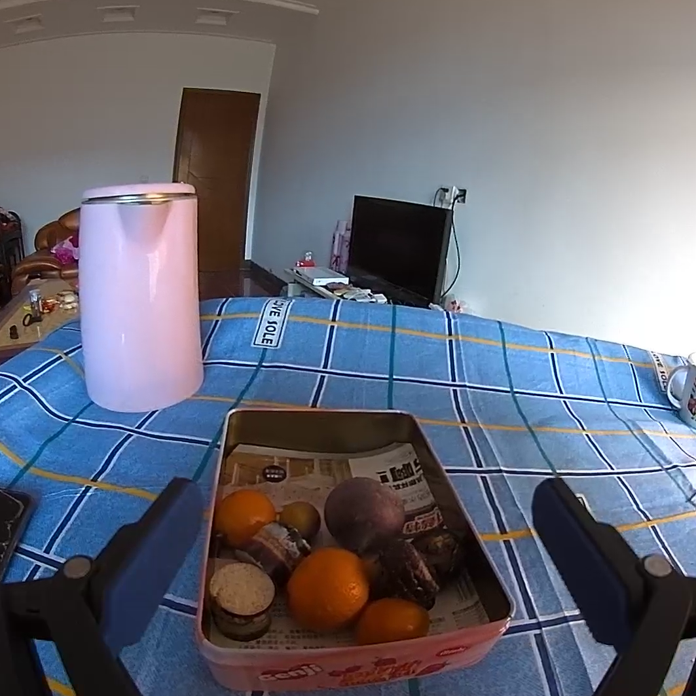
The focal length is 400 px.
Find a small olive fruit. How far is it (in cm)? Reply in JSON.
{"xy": [302, 518], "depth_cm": 23.1}
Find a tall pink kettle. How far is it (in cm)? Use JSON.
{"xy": [140, 298], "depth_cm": 31.5}
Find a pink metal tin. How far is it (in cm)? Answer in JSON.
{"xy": [357, 666], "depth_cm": 14.1}
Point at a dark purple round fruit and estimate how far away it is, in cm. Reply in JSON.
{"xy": [366, 512], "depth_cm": 22.0}
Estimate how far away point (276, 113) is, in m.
3.440
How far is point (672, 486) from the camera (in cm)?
31.7
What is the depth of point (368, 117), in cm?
222.8
